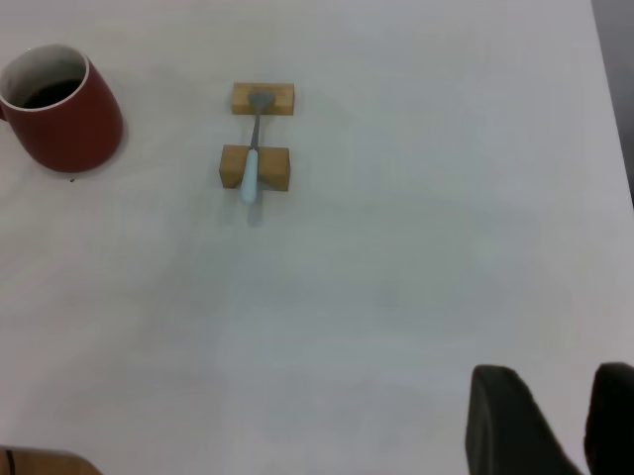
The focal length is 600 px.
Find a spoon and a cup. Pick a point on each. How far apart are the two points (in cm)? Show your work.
Spoon: pixel (252, 163), depth: about 53.3 cm
Cup: pixel (61, 109), depth: about 50.3 cm
Offset across the image: about 15.9 cm
Depth offset = 53.3 - 50.3 = 3.0 cm
Distance = sqrt(offset across the image^2 + depth offset^2) = sqrt(15.9^2 + 3.0^2) = 16.2 cm
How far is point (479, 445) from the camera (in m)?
0.093
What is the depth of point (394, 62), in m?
0.633
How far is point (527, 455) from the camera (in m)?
0.088
